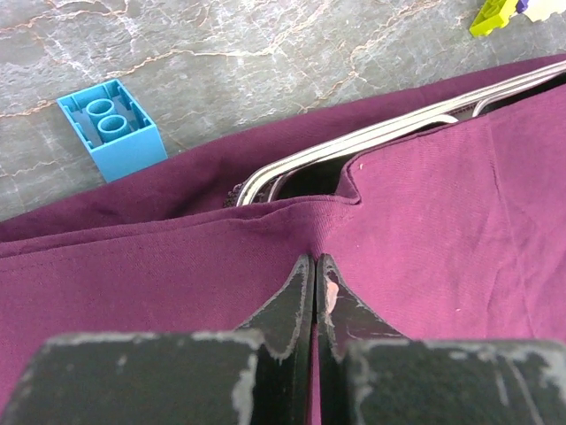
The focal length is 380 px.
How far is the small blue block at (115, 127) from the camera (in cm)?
20.2
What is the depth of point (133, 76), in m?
0.210
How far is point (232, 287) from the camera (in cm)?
18.8
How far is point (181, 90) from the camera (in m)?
0.223
